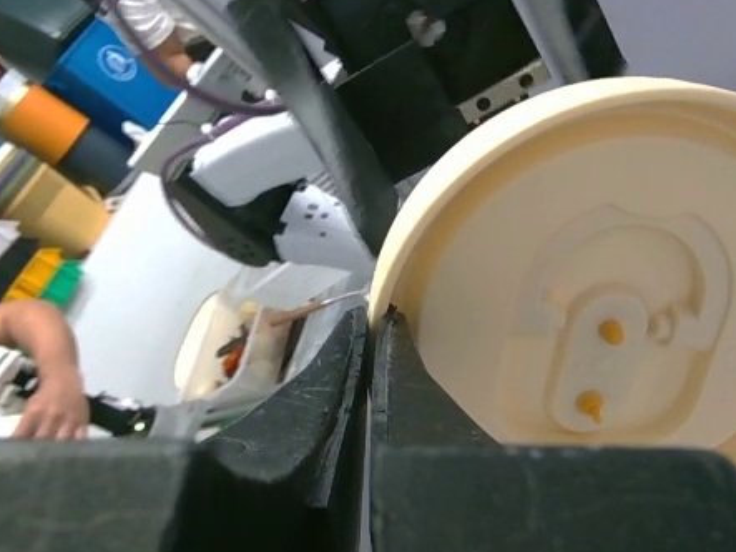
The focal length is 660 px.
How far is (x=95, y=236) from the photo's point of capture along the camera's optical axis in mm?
2375

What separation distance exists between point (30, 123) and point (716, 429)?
8.773 ft

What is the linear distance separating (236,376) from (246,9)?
0.981 m

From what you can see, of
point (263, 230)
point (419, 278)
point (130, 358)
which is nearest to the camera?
point (419, 278)

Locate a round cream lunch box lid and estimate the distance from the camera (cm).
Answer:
(637, 293), 15.3 cm

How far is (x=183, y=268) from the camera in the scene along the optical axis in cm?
198.8

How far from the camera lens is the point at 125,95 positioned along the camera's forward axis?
245.8 cm

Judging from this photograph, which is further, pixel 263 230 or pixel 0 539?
pixel 263 230

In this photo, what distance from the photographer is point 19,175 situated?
2.282 m

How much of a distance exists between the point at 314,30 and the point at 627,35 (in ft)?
1.719

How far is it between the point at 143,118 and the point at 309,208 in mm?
2127

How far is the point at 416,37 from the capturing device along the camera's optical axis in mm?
266

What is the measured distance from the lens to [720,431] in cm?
16.7

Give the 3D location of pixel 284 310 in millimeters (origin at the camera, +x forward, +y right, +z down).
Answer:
(1197, -149, 60)

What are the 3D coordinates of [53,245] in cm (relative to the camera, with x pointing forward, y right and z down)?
(231.4, -109.1, -10.9)

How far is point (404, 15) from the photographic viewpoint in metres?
0.268

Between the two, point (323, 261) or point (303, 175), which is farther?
point (323, 261)

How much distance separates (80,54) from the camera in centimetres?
238.4
